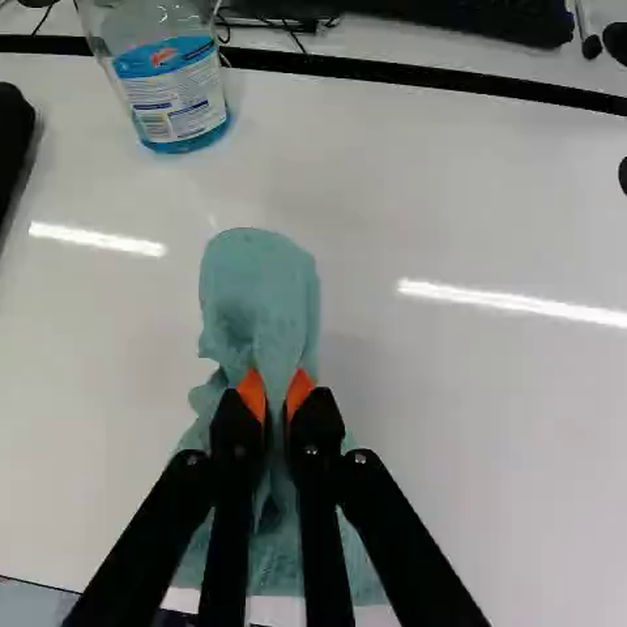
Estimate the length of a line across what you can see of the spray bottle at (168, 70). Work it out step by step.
True size ≈ 10.2 cm
Endpoints: (110, 79), (220, 64)
Apparent size = √((220 − 110)² + (79 − 64)²) = 111 px
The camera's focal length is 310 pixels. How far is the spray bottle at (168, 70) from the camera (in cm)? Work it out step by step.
Distance from the camera = focal length × true size ÷ apparent size = 310 × 10.2 ÷ 111 = 28.5 cm
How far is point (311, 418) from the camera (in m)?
0.123
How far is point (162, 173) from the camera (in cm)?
36.5
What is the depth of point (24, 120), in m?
0.354
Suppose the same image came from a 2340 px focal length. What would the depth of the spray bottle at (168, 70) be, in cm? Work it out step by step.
Distance from the camera = focal length × true size ÷ apparent size = 2340 × 10.2 ÷ 111 = 215.0 cm
